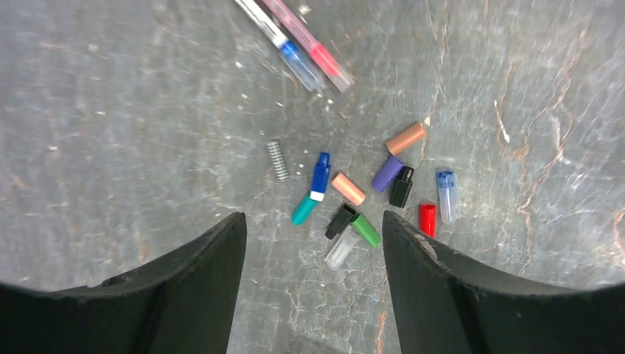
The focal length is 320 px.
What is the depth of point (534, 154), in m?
0.240
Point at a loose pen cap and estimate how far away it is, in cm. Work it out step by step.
Pixel: (348, 189)
Edges: (334, 176), (362, 202)
Apparent size = sqrt((362 - 334)^2 + (202 - 176)^2) = 38 px
Real size: about 3.3 cm
Distance = focal length * real size / apparent size = 320 * 3.3 / 38 = 27.8 cm
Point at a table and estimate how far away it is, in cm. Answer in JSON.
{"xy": [111, 110], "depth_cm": 30.7}
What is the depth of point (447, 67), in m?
0.236
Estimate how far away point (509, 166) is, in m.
0.246
